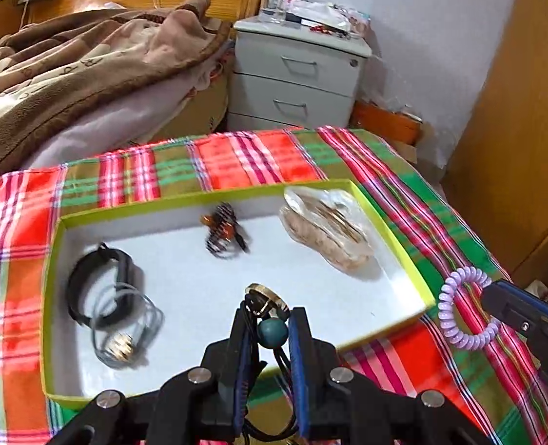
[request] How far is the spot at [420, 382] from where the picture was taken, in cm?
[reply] 18.7
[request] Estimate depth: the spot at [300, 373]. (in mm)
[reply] 77
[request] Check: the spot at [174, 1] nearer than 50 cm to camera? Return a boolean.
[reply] False
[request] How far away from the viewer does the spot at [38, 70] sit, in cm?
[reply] 60.3
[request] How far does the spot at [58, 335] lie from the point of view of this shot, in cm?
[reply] 15.3
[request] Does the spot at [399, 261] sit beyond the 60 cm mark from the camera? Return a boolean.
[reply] False
